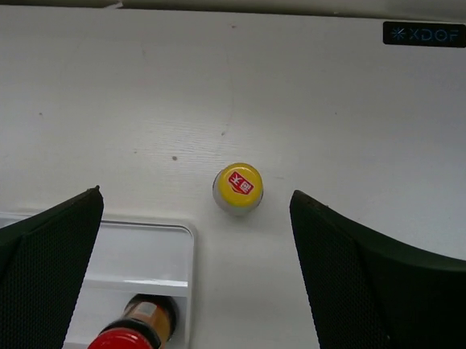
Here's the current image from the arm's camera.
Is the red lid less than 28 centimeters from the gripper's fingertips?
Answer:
Yes.
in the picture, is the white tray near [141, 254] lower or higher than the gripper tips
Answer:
Lower.
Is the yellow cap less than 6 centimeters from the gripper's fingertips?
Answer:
No.
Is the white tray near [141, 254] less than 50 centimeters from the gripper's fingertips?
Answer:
Yes.
